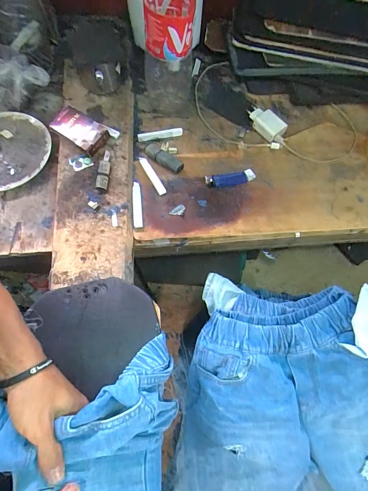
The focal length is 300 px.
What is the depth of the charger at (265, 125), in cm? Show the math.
Edge pixels: (248, 110), (278, 137)
Physical span ≈ 8.6 cm
Span in the image = √((278 - 248)² + (137 - 110)²) = 40 px
Depth = focal length × physical span / span in the image = 300 × 8.6 / 40 = 64.5 cm
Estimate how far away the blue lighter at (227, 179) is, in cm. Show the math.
Edge pixels: (205, 183), (255, 174)
Physical span ≈ 10.0 cm
Span in the image = √((255 - 205)² + (183 - 174)²) = 51 px
Depth = focal length × physical span / span in the image = 300 × 10.0 / 51 = 58.8 cm
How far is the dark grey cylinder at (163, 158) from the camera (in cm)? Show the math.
Edge pixels: (145, 146), (182, 169)
Physical span ≈ 8.5 cm
Span in the image = √((182 - 145)² + (169 - 146)²) = 44 px
Depth = focal length × physical span / span in the image = 300 × 8.5 / 44 = 58.0 cm
